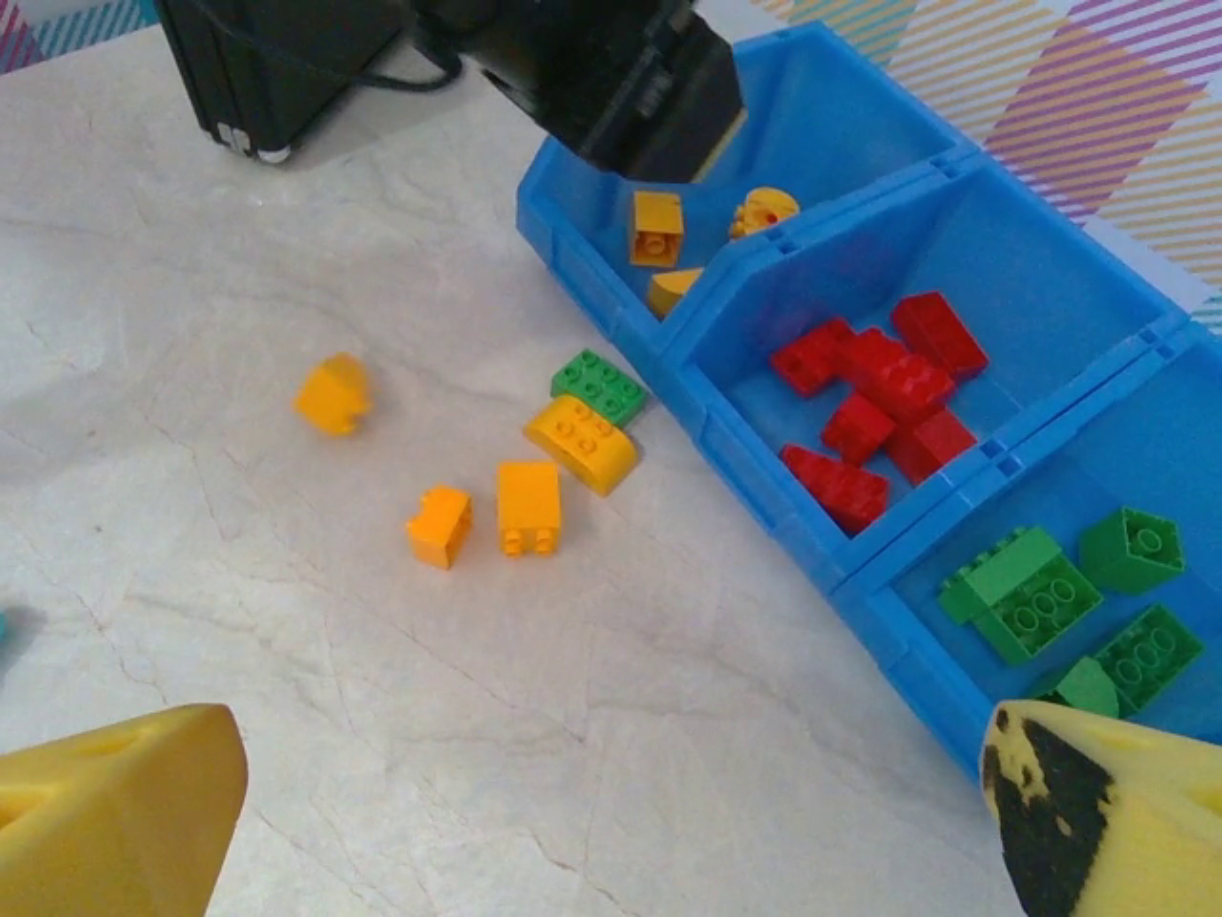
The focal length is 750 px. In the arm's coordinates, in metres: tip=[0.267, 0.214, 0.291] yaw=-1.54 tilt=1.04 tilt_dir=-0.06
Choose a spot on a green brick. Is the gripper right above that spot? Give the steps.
Green brick: pixel (592, 381)
Going straight down, the gripper lands at: (510, 885)
Gap right in the image ≈ 0.031 m
Gap up in the image ≈ 0.260 m
Image right, in the arm's axes = (cos(yaw), sin(yaw)) = (cos(-1.54), sin(-1.54)) = (0.031, -1.000)
Image up, in the arm's axes = (-sin(yaw), cos(yaw)) = (1.000, 0.031)
Move = gap right · image right + gap up · image up = 0.031 · (0.031, -1.000) + 0.260 · (1.000, 0.031) = (0.261, -0.023) m
Target = tip + move = (0.267, 0.214) + (0.261, -0.023) = (0.528, 0.191) m
Distance to move = √(0.261² + (-0.023)²) = 0.262 m
Lined up (within 0.02 m)? 0.262 ≥ 0.02, so no
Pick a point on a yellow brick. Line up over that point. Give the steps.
Yellow brick: pixel (592, 447)
Going straight down, the gripper lands at: (510, 885)
Gap right in the image ≈ 0.031 m
Gap up in the image ≈ 0.213 m
Image right, in the arm's axes = (cos(yaw), sin(yaw)) = (cos(-1.54), sin(-1.54)) = (0.031, -1.000)
Image up, in the arm's axes = (-sin(yaw), cos(yaw)) = (1.000, 0.031)
Move = gap right · image right + gap up · image up = 0.031 · (0.031, -1.000) + 0.213 · (1.000, 0.031) = (0.214, -0.024) m
Target = tip + move = (0.267, 0.214) + (0.214, -0.024) = (0.481, 0.190) m
Distance to move = √(0.214² + (-0.024)²) = 0.215 m
Lined up to begin with (within 0.02 m)? 0.215 ≥ 0.02, so no
